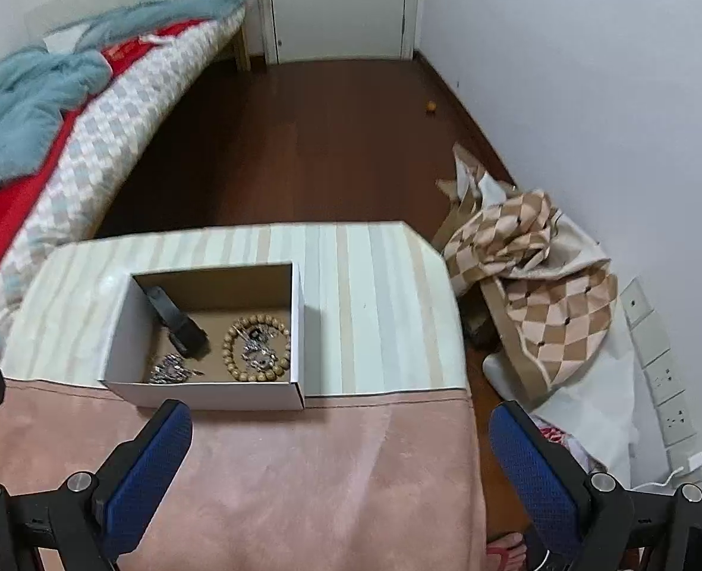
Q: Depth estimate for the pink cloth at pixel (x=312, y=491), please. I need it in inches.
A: 10.8 in
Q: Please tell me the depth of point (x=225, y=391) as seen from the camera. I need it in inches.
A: 10.6 in
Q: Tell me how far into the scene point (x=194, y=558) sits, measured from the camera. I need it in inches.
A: 9.0 in
